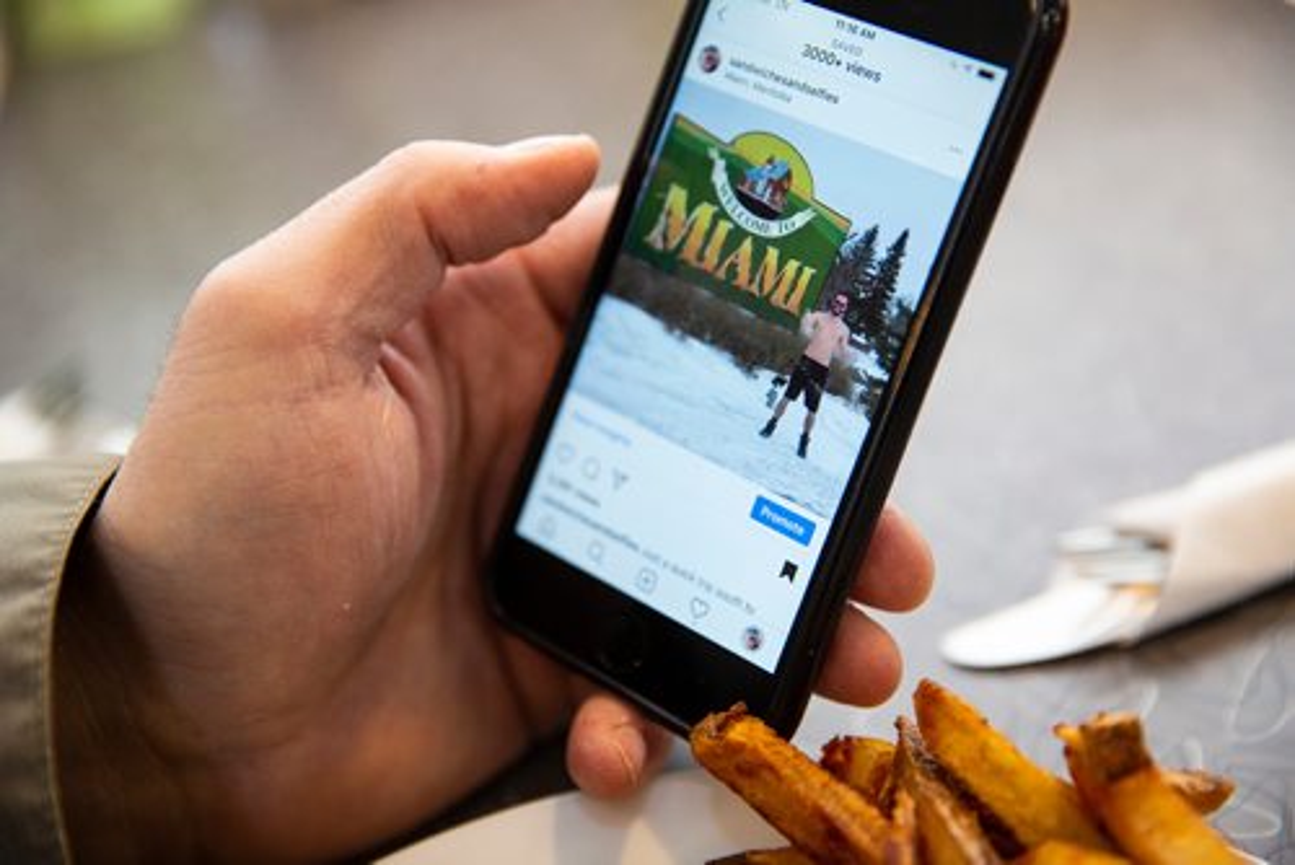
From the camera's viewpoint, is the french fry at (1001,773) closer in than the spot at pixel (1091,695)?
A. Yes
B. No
A
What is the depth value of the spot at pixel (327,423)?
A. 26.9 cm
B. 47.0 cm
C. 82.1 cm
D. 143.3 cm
B
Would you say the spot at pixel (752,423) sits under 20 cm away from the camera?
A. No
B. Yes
A
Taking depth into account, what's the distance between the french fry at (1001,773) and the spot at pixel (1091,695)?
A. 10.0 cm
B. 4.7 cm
A
